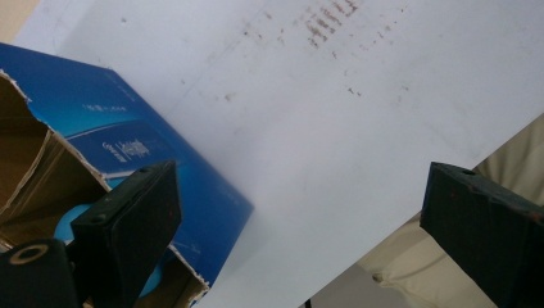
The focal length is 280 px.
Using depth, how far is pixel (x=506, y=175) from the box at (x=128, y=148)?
0.561 m.
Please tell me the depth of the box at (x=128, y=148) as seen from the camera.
0.235 m.
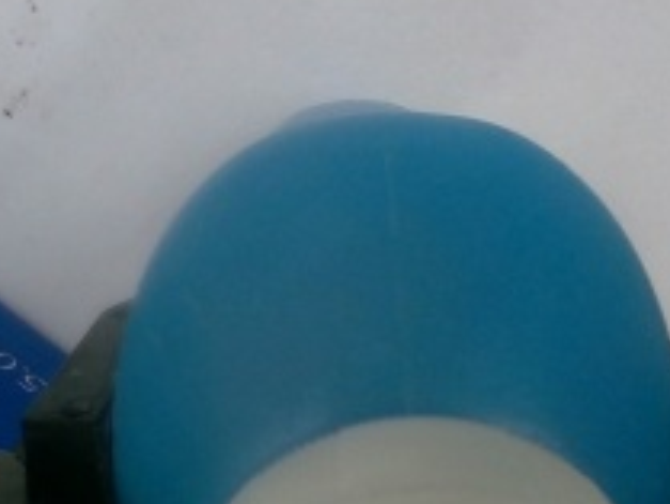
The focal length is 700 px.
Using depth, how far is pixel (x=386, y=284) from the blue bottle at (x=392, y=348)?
0.007 m.
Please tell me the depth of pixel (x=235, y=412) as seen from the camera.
0.068 m.
